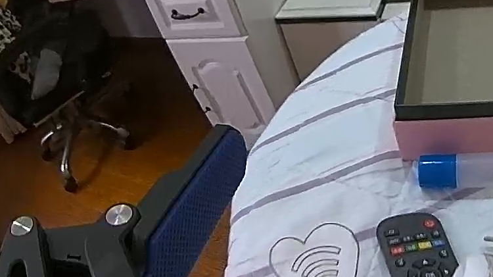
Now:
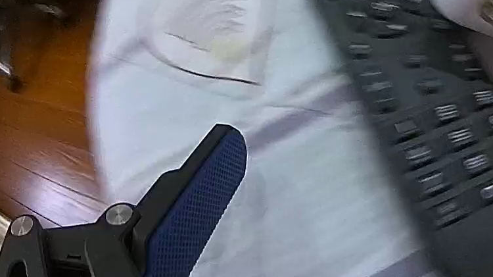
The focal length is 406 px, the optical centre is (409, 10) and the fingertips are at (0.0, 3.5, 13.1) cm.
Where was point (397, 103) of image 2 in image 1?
out of view
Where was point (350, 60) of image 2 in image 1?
out of view
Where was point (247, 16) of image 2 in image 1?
[341, 266]
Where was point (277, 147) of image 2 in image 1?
out of view
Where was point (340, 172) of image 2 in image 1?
out of view
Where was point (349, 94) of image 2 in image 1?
out of view
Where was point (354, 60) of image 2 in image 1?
out of view
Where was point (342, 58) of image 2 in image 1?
out of view
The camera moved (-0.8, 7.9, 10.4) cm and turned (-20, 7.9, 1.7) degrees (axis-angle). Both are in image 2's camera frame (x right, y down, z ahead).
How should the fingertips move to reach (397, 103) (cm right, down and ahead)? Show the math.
In image 1: out of view, so can't triangulate
Depth by eye ~ 11.2 cm
Right of the camera = (x - centre x) * depth / focal length = (397 - 409) * 11.2 / 406 = -0.3 cm
Down from the camera = (y - centre y) * depth / focal length = (103 - 10) * 11.2 / 406 = 2.6 cm
Offset = (right, down, depth) - fingertips = (-0.3, 2.6, 11.2) - (0.0, 3.5, 13.1) = (-0.3, -0.9, -1.9) cm
Between the fingers? maybe
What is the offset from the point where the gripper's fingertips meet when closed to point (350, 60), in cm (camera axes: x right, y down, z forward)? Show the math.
In image 1: out of view, so can't triangulate
Depth by eye ~ 12.3 cm
Right of the camera = (x - centre x) * depth / focal length = (350 - 409) * 12.3 / 406 = -1.8 cm
Down from the camera = (y - centre y) * depth / focal length = (60 - 10) * 12.3 / 406 = 1.5 cm
Offset = (right, down, depth) - fingertips = (-1.8, 1.5, 12.3) - (0.0, 3.5, 13.1) = (-1.8, -2.0, -0.8) cm
Between the fingers? no
